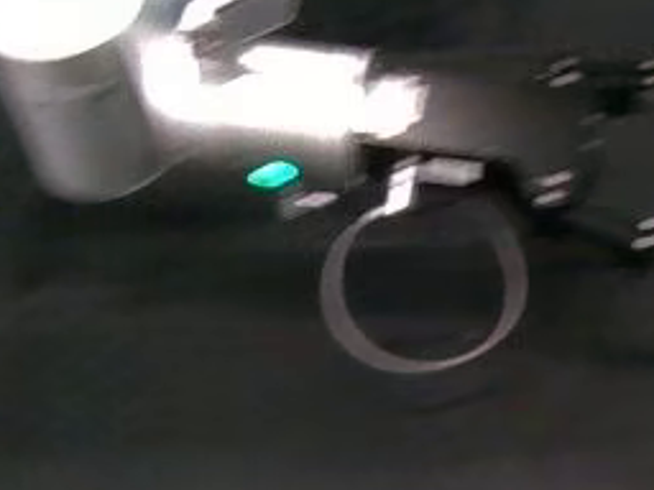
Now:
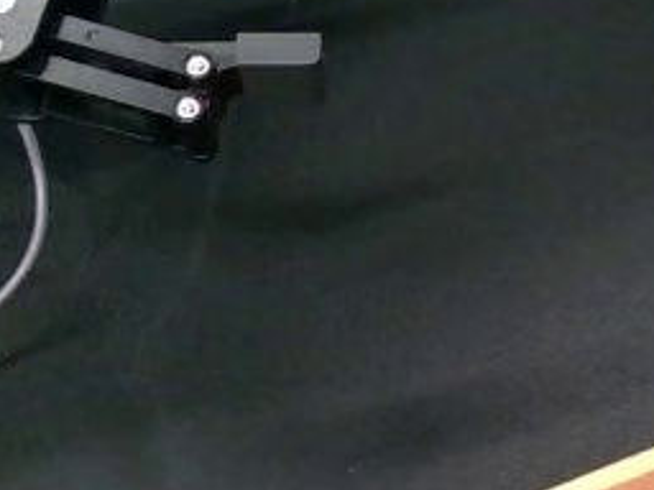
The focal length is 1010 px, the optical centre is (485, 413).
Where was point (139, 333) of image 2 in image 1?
[537, 402]
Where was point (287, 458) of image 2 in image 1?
[636, 477]
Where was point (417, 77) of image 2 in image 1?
out of view
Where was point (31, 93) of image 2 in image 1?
[561, 228]
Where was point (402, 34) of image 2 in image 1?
out of view
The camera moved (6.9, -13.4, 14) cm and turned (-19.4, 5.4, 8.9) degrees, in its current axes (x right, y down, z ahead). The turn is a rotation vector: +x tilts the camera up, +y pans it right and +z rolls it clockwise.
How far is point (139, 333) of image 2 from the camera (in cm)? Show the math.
Same point in image 1: (537, 402)
Lens distortion: small
Corrected for the turn = (537, 402) rotated by (19.4, -5.4, -8.9) degrees = (411, 45)
Parallax in y = 45 - 333 = -288 px
Pixels from centre = 45 - 413 = -368 px
Depth = (focal length × move down - pixels from centre × move ahead) / parallax = (1010 × (-13.4) - (-368) × 14) / (-288) = (-13534 - (-5152)) / (-288) = -8382 / (-288) = 29.1 cm
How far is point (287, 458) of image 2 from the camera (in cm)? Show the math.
Same point in image 1: (636, 477)
Lens distortion: small
Corrected for the turn = (636, 477) rotated by (19.4, -5.4, -8.9) degrees = (524, 112)
Parallax in y = 112 - 458 = -346 px
Pixels from centre = 112 - 413 = -301 px
Depth = (focal length × move down - pixels from centre × move ahead) / parallax = (1010 × (-13.4) - (-301) × 14) / (-346) = (-13534 - (-4214)) / (-346) = -9320 / (-346) = 26.9 cm
